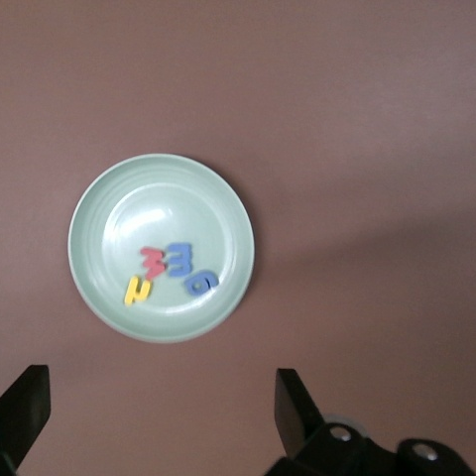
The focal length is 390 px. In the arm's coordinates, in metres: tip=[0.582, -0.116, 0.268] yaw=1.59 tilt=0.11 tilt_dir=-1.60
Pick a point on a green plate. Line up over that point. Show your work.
Green plate: pixel (163, 202)
Where the gripper would land: (205, 279)
Gap right in the image ≈ -0.044 m
Gap up in the image ≈ 0.084 m
Image right, in the arm's axes = (cos(yaw), sin(yaw)) = (cos(1.59), sin(1.59)) = (-0.019, 1.000)
Image up, in the arm's axes = (-sin(yaw), cos(yaw)) = (-1.000, -0.019)
Move = gap right × image right + gap up × image up = -0.044 × (-0.019, 1.000) + 0.084 × (-1.000, -0.019) = (-0.083, -0.046) m
Target = tip + move = (0.582, -0.116) + (-0.083, -0.046) = (0.499, -0.162) m
Distance to move = √((-0.083)² + (-0.046)²) = 0.095 m
Lined up already (within 0.02 m)? 0.095 ≥ 0.02, so no
